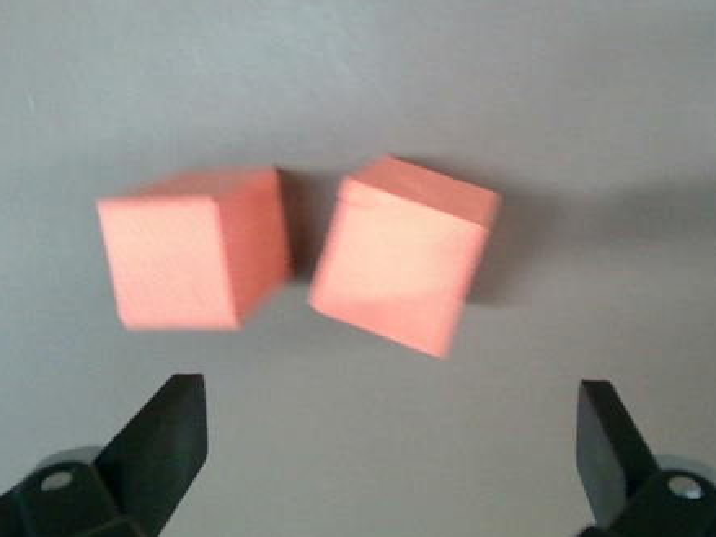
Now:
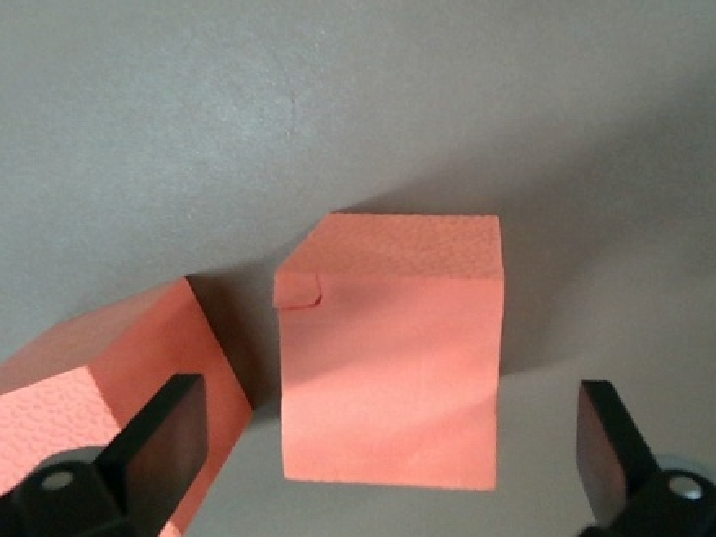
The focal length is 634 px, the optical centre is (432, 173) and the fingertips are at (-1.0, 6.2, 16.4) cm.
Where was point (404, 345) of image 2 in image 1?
[410, 247]
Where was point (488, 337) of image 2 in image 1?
[464, 258]
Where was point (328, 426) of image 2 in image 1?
[346, 281]
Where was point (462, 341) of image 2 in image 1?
[448, 258]
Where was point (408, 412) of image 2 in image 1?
[398, 289]
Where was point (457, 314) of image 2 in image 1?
[452, 240]
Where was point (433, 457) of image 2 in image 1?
[404, 322]
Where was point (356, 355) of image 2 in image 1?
[380, 244]
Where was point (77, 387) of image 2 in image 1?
[205, 212]
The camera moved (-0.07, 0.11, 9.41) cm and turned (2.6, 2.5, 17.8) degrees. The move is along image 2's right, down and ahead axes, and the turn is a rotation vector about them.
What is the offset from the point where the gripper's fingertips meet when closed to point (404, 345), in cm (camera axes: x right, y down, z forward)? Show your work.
In image 1: (410, 247)
Lens distortion: small
With the camera's turn undone = (410, 247) rotated by (-2.6, -2.5, -17.8) degrees = (411, 284)
Parallax in y = 284 - 345 = -61 px
Pixels from centre = 284 - 173 = 111 px
Depth = (focal length * move down - pixels from centre * move ahead) / parallax = (634 * 0.11 - 111 * 9.41) / (-61) = (69.74 - 1044.51) / (-61) = -974.77 / (-61) = 16.0 cm
Right of the camera = (x - centre x) * depth / focal length = (404 - 432) * 16.0 / 634 = -0.7 cm
Down from the camera = (y - centre y) * depth / focal length = (345 - 173) * 16.0 / 634 = 4.3 cm
From the fingertips = (right, down, depth) - fingertips = (-0.7, 4.3, 16.0) - (-1.0, 6.2, 16.4) = (0.3, -1.9, -0.4) cm
Between the fingers? no
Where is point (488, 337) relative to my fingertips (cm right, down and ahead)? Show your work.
In image 1: (464, 258)
Lens distortion: small
With the camera's turn undone = (464, 258) rotated by (-2.6, -2.5, -17.8) degrees = (466, 277)
Parallax in y = 277 - 337 = -60 px
Pixels from centre = 277 - 173 = 104 px
Depth = (focal length * move down - pixels from centre * move ahead) / parallax = (634 * 0.11 - 104 * 9.41) / (-60) = (69.74 - 978.64) / (-60) = -908.9 / (-60) = 15.1 cm
Right of the camera = (x - centre x) * depth / focal length = (488 - 432) * 15.1 / 634 = 1.3 cm
Down from the camera = (y - centre y) * depth / focal length = (337 - 173) * 15.1 / 634 = 3.9 cm
From the fingertips = (right, down, depth) - fingertips = (1.3, 3.9, 15.1) - (-1.0, 6.2, 16.4) = (2.3, -2.3, -1.3) cm
Between the fingers? no
